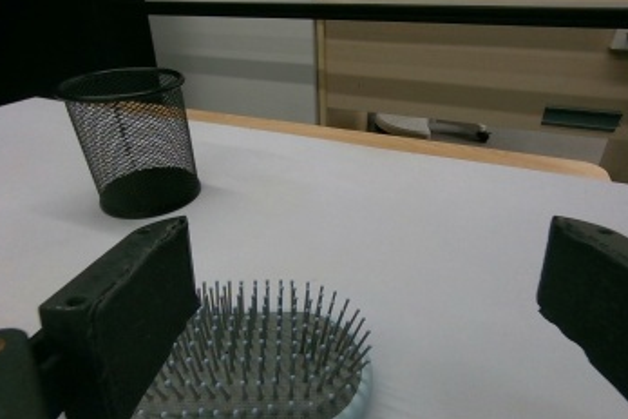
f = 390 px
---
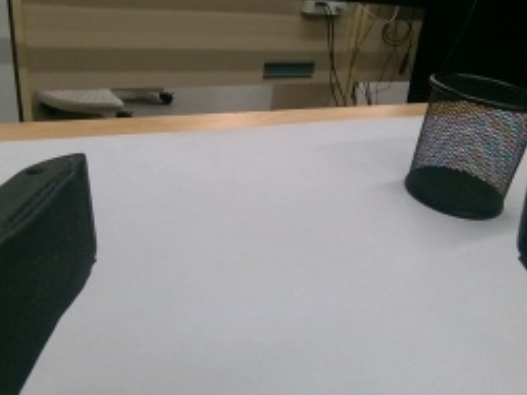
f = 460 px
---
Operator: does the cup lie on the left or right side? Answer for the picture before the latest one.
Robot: left
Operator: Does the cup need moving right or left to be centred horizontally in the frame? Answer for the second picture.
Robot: left
